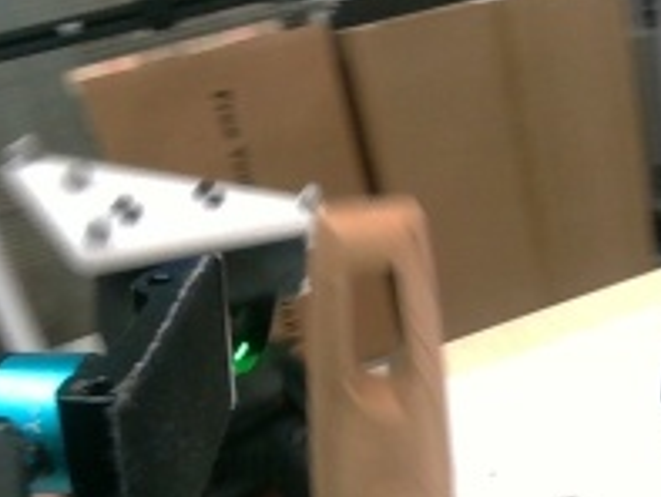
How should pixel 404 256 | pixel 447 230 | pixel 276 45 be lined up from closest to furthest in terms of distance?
pixel 404 256 < pixel 276 45 < pixel 447 230

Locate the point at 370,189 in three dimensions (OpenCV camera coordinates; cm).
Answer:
(10.4, -14.5, 182.5)

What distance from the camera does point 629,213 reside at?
1.973m

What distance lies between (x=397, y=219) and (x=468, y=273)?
182.1 cm

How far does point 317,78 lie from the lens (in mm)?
1757

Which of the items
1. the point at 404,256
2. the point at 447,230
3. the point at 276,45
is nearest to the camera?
the point at 404,256

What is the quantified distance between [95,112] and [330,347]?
1.703 metres

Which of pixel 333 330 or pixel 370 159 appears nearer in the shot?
pixel 333 330

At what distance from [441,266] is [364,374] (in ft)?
5.862

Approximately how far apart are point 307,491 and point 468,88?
5.604ft

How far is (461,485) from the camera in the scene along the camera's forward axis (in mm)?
434

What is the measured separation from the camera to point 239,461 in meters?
0.201

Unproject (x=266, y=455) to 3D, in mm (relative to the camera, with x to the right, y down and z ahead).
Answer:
(-17, 57, 200)

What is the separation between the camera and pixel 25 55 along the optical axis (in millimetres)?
1060

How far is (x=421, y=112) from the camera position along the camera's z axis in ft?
5.838

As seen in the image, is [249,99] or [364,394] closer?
[364,394]

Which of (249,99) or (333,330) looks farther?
(249,99)

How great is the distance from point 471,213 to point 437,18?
484 millimetres

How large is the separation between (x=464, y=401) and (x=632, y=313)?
0.567ft

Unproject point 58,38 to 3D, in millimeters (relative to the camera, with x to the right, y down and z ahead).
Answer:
(-381, -295, 1062)

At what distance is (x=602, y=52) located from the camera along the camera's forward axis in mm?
1867

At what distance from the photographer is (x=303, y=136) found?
1.772 meters

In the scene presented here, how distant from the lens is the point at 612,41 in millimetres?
1870
